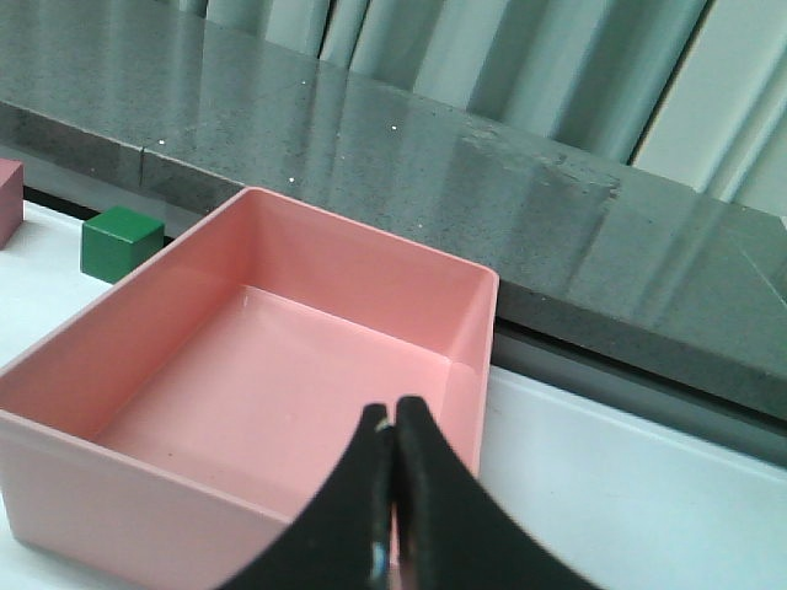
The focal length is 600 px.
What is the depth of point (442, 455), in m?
0.091
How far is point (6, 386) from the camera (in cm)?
29.4
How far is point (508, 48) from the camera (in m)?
1.056
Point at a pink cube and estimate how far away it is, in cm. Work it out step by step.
Position in the image: (9, 169)
Endpoints: (11, 161), (11, 235)
Apparent size = 235 - 161 = 74 px
Physical size: about 6.6 cm
Distance from the camera = focal length * physical size / apparent size = 600 * 6.6 / 74 = 53.5 cm
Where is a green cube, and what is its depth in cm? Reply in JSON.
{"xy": [121, 236], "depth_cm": 51.2}
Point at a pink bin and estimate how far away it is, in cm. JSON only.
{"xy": [176, 423], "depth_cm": 41.2}
